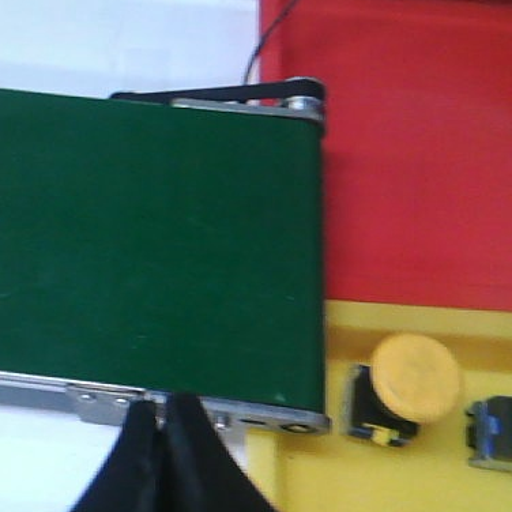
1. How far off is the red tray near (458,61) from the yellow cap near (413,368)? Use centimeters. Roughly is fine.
26 centimeters
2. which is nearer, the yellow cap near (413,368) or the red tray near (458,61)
The yellow cap
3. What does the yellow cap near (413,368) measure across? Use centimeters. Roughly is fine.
4 centimeters
